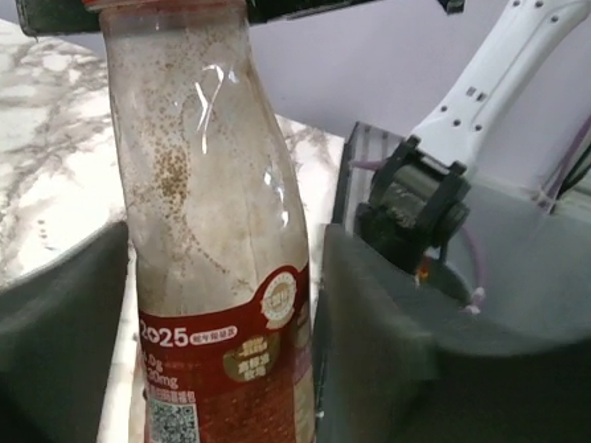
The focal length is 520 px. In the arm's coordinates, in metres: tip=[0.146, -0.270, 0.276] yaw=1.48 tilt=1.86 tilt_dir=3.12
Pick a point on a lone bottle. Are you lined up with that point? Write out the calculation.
Lone bottle: pixel (220, 284)
Going straight down, the gripper lands at: (225, 236)
Gap right in the picture: about -0.003 m
Gap up in the picture: about -0.033 m
Picture right, in the arm's axes = (cos(yaw), sin(yaw)) = (cos(1.48), sin(1.48)) = (0.091, 0.996)
Picture up, in the arm's axes = (-sin(yaw), cos(yaw)) = (-0.996, 0.091)
Move = gap right * picture right + gap up * picture up = -0.003 * (0.091, 0.996) + (-0.033) * (-0.996, 0.091) = (0.033, -0.006) m
Target = tip + move = (0.146, -0.270) + (0.033, -0.006) = (0.179, -0.276) m
Length of the move = sqrt(0.033^2 + (-0.006)^2) = 0.034 m
Lined up (within 0.02 m)? 0.034 >= 0.02, so no
